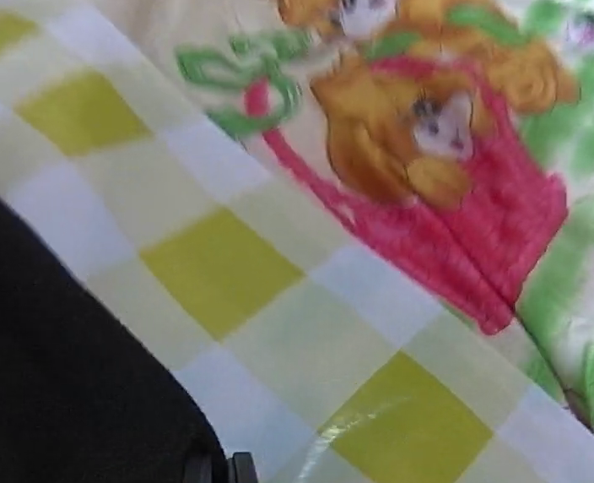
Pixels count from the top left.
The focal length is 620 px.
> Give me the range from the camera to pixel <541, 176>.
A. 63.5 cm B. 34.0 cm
B. 34.0 cm
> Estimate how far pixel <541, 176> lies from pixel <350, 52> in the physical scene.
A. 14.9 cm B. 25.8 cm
A. 14.9 cm
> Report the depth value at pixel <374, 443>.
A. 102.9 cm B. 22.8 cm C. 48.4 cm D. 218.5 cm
B. 22.8 cm
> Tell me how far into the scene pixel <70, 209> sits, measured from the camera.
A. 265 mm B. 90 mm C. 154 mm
A. 265 mm
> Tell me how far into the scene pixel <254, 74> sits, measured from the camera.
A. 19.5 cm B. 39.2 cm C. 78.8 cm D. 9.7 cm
B. 39.2 cm
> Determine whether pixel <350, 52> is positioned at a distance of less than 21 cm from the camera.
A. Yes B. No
B. No
